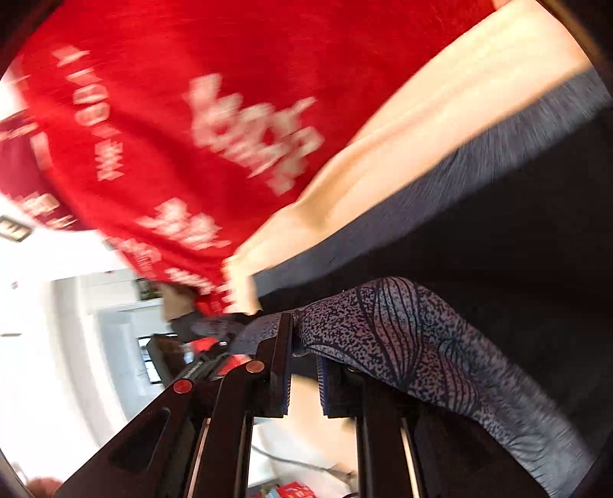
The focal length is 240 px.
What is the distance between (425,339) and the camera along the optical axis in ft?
0.25

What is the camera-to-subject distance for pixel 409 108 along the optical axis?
5.49 inches

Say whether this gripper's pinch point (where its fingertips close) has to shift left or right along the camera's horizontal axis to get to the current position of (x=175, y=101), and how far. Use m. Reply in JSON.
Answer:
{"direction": "left", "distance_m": 0.124}

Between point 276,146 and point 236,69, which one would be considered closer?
point 236,69

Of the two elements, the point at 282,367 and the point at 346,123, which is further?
the point at 346,123

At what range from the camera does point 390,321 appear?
0.280ft

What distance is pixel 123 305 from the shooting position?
2.63 meters

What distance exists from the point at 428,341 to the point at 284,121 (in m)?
0.20

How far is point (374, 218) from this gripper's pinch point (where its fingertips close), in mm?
121

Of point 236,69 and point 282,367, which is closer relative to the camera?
point 282,367

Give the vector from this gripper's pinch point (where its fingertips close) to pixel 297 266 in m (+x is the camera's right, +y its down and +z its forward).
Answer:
(-0.008, -0.021, 0.209)

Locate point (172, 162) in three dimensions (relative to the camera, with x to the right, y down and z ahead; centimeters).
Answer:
(-18.6, -13.3, 28.1)

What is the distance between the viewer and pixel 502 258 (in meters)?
0.10

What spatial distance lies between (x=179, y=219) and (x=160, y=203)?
0.180 feet

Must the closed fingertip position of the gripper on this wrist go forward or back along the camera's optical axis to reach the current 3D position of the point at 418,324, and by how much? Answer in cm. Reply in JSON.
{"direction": "back", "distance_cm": 4.8}

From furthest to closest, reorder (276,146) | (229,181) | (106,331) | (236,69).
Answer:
(106,331) > (229,181) > (276,146) > (236,69)

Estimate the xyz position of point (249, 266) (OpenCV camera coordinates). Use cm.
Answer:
(-12.0, 2.4, 53.2)

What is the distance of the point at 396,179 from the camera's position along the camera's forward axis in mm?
172

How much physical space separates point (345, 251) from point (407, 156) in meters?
0.12

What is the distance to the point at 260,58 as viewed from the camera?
120 mm

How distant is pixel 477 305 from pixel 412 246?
2.71 inches

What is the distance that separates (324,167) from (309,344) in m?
0.18

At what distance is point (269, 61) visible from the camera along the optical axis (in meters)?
0.12

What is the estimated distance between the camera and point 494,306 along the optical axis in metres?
0.11

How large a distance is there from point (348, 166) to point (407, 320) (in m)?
0.17

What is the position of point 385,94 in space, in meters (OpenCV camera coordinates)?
(0.065, -0.126, 0.144)

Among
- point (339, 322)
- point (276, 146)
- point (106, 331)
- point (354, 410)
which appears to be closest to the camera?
point (354, 410)
